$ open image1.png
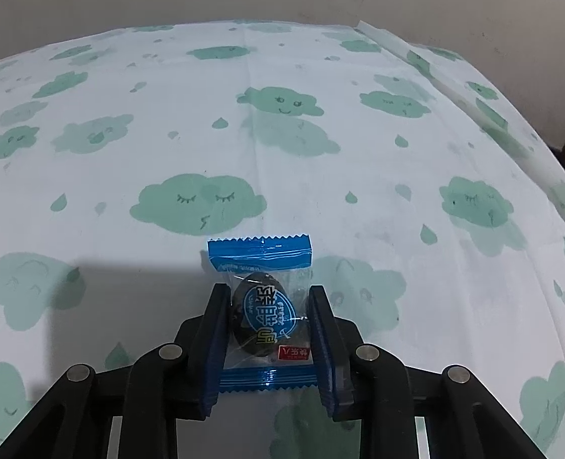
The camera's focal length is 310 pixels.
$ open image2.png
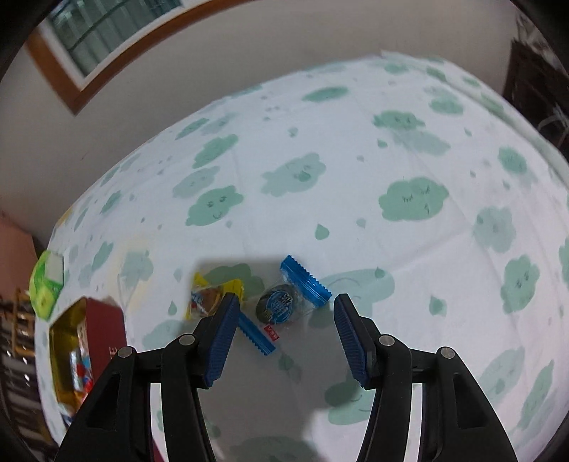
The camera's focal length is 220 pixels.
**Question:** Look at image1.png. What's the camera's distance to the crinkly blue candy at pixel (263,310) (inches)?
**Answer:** 4 inches or so.

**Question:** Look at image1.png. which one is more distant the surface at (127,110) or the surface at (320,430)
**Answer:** The surface at (127,110), I'd say.

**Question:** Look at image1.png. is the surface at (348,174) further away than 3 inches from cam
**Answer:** Yes.

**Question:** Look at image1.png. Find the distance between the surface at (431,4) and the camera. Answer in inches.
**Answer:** It's about 31 inches away.

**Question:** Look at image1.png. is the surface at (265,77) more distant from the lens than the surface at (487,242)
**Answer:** Yes.

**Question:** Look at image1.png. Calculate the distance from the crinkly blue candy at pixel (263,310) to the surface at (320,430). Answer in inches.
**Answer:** My estimate is 2 inches.

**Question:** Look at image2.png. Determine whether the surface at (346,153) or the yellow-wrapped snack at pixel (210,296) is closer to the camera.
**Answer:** I'd say the yellow-wrapped snack at pixel (210,296).

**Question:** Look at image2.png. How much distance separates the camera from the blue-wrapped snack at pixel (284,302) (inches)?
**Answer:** It's roughly 5 inches from the lens.

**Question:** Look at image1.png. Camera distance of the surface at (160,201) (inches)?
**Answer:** That's 6 inches.

